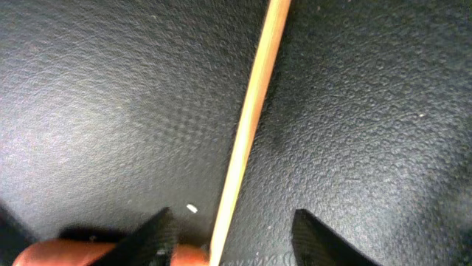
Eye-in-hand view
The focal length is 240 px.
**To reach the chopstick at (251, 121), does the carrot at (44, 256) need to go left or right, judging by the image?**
right

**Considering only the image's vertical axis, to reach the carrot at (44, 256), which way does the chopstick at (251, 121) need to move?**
down

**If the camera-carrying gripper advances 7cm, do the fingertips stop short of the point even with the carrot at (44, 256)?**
no

